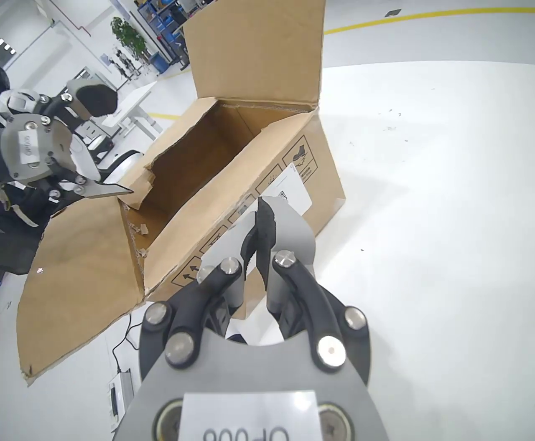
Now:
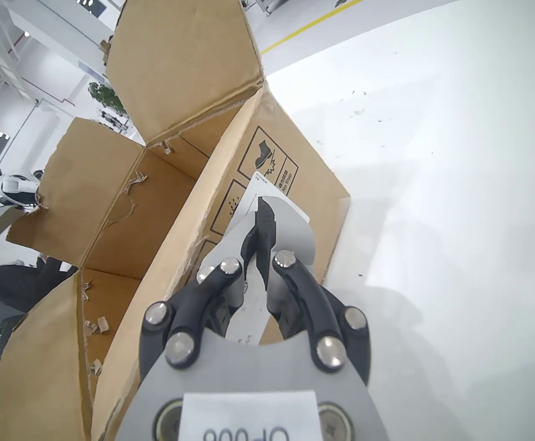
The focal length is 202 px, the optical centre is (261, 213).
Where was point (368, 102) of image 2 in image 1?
[396, 124]
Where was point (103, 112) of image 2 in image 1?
[119, 51]
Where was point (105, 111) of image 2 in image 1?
[121, 51]
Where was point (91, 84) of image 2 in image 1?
[115, 18]
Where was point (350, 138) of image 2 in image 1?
[374, 148]
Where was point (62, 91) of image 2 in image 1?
[81, 17]
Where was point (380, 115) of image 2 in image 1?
[402, 138]
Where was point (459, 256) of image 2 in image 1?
[431, 249]
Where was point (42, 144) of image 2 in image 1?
[48, 68]
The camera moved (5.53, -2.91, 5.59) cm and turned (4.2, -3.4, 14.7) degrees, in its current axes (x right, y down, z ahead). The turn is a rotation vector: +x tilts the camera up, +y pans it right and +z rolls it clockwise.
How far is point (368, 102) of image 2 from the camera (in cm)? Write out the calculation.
Same point in image 1: (396, 124)
Lens distortion: too large to triangulate
Estimated depth ~ 25.9 cm
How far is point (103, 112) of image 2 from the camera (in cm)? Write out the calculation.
Same point in image 1: (119, 51)
Lens distortion: too large to triangulate
Estimated depth ~ 526.9 cm
